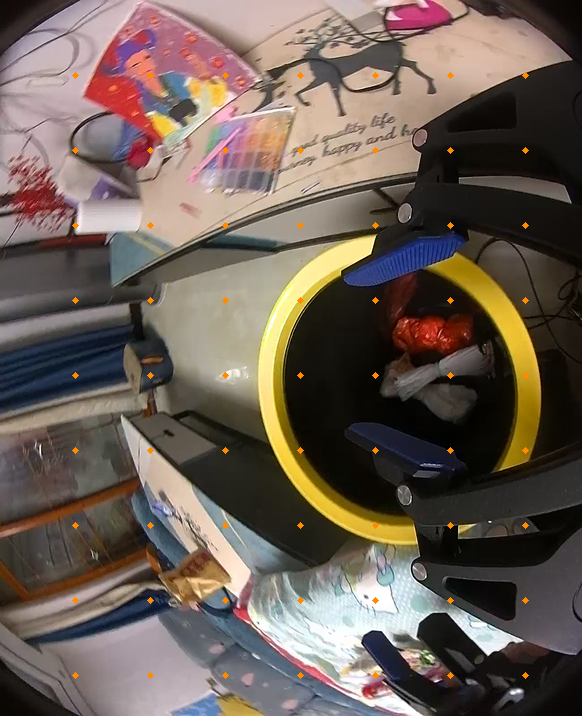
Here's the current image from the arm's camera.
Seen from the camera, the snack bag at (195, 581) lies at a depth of 76.6 centimeters.
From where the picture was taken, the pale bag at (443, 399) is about 34.7 centimeters away.
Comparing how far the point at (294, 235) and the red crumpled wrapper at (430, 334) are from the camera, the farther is the point at (294, 235).
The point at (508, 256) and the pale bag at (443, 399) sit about 43.0 centimeters from each other.
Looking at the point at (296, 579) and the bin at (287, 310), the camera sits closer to the bin at (287, 310).
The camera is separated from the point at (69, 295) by 111.6 centimeters.
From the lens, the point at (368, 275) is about 10.2 centimeters away.
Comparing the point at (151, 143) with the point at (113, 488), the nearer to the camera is the point at (151, 143).
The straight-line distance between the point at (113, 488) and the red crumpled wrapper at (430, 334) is 251.2 centimeters.
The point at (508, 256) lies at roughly 45.3 centimeters from the camera.
